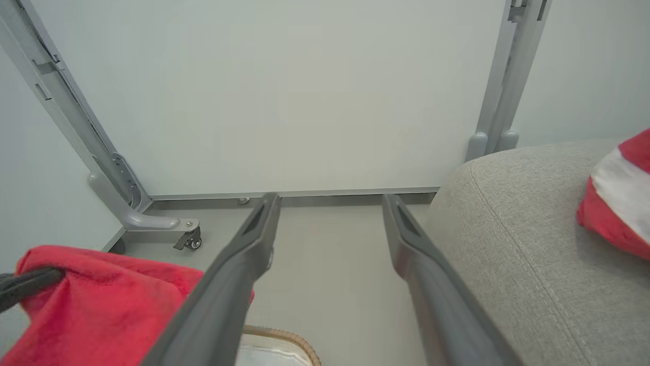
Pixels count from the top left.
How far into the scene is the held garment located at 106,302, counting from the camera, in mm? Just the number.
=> 161
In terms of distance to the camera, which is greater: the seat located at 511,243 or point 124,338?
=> seat located at 511,243
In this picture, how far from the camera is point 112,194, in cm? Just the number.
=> 63.6
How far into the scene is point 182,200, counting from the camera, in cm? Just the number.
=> 89.9
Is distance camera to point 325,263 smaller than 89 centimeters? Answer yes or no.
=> yes
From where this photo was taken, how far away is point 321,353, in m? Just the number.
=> 0.477
